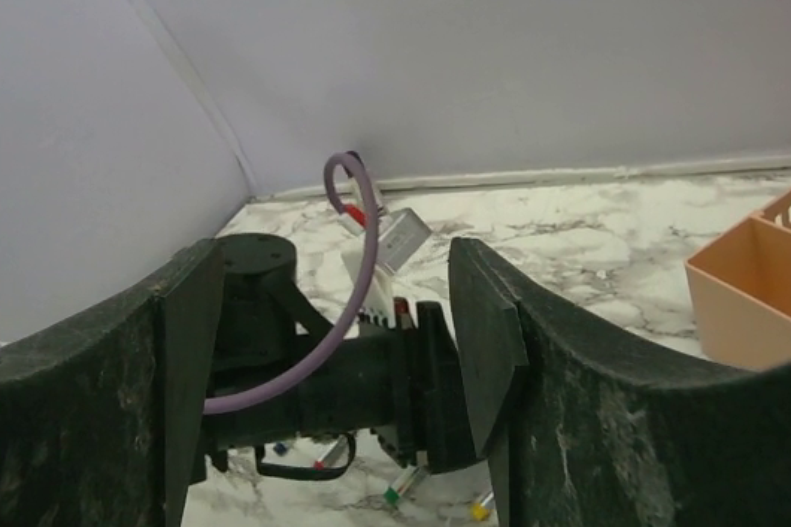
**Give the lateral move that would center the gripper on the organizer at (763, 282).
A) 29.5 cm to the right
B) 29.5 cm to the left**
A) 29.5 cm to the right

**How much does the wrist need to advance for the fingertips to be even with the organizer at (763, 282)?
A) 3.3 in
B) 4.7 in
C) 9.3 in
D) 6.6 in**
B) 4.7 in

